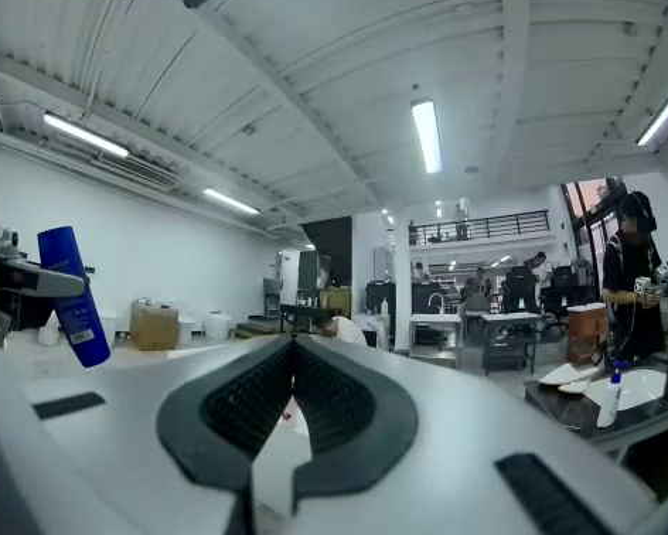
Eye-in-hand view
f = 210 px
Depth of the spot at (x=147, y=340) from the viewer (m)? No need to be exact. Just the number.
2.5

Work out how far the spot at (x=278, y=251) is from the camera's viewpoint. Use m. No need to be exact. Just the number.
5.9

How far away from the viewer does the spot at (x=413, y=68) sit (m)? No need to be exact. Just the number.
1.3

Give me the range from the camera to the spot at (x=428, y=163). Use m. No need to be exact. Just the number.
2.2

What is the depth value of the spot at (x=303, y=326) (m)? No need to be exact. Just the number.
4.2

What's the z-distance of the spot at (x=404, y=68) from the camera (m)? No need to be exact. Just the number.
1.3

